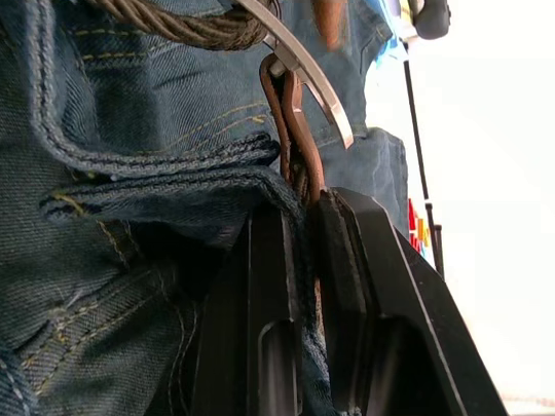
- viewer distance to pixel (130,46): 119 millimetres
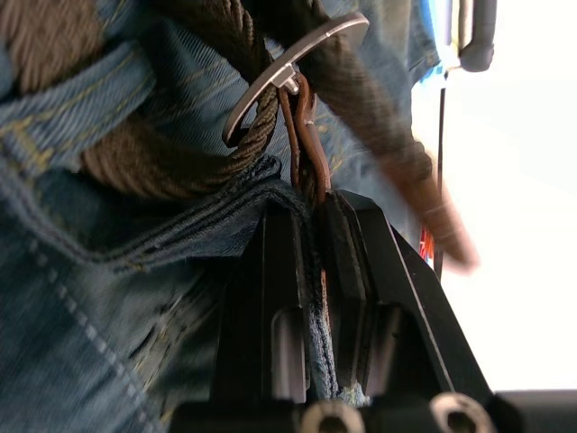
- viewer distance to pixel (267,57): 91 millimetres
